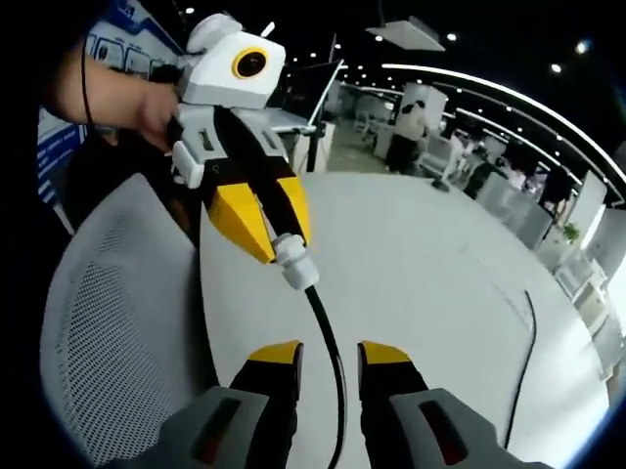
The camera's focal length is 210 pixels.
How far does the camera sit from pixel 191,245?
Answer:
31.5 centimetres
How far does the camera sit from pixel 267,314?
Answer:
25.2 centimetres
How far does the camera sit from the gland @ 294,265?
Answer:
11.2 centimetres
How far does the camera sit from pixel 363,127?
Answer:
432.8 centimetres
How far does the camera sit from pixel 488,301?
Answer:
33.2 centimetres
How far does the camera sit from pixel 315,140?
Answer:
72.1 centimetres
